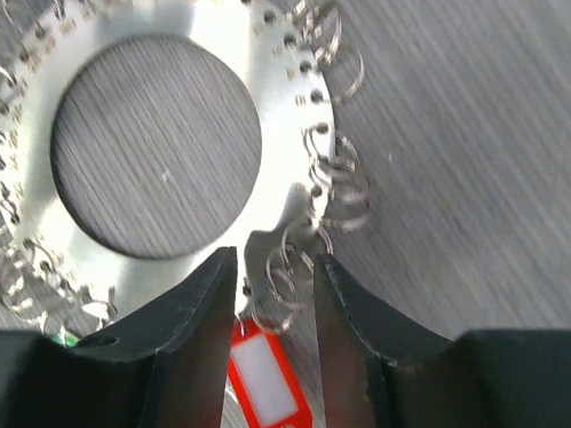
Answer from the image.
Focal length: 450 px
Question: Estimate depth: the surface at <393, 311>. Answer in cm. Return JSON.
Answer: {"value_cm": 9.4}

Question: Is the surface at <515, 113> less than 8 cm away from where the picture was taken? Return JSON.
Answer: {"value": false}

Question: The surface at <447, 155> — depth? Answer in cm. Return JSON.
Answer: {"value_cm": 15.8}

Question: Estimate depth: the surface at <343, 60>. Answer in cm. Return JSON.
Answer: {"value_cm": 16.2}

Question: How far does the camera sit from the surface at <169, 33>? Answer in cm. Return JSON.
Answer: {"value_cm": 16.9}

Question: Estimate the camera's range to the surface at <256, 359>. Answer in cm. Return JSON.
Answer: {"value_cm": 16.8}

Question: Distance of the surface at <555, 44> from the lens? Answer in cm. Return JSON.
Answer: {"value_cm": 15.1}

